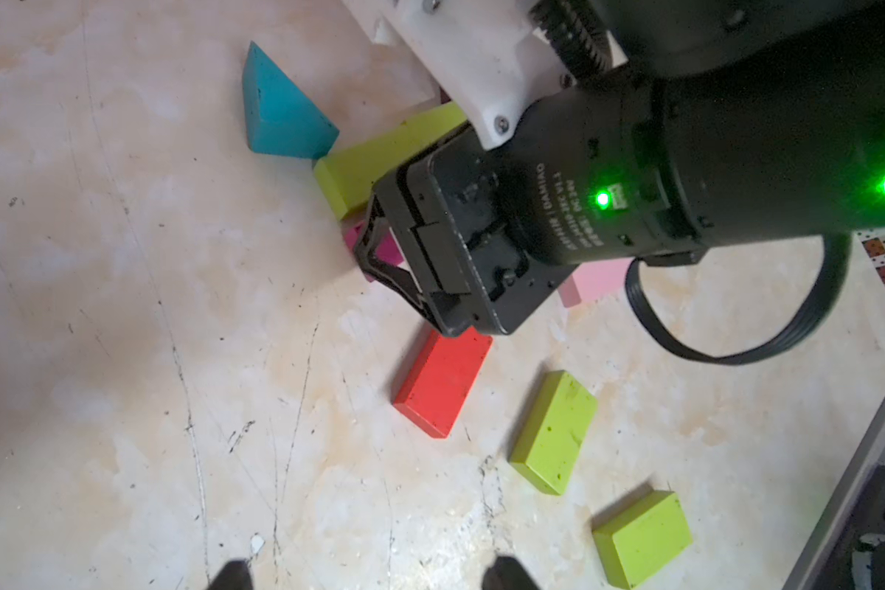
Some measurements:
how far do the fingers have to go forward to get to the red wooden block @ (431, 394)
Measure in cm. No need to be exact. 14 centimetres
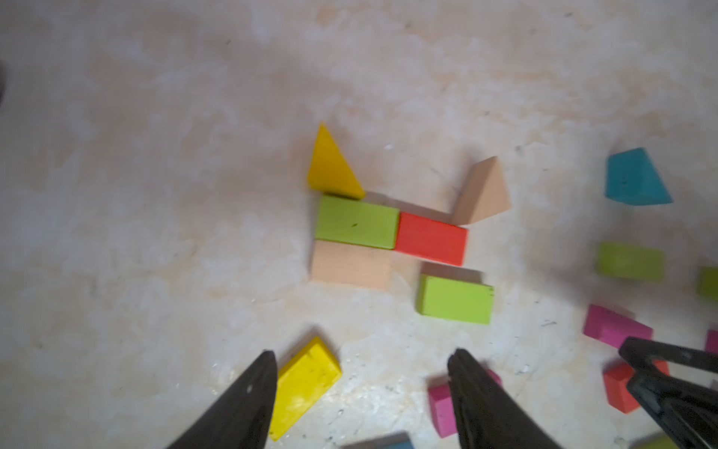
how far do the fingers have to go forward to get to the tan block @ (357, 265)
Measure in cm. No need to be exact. 9 centimetres
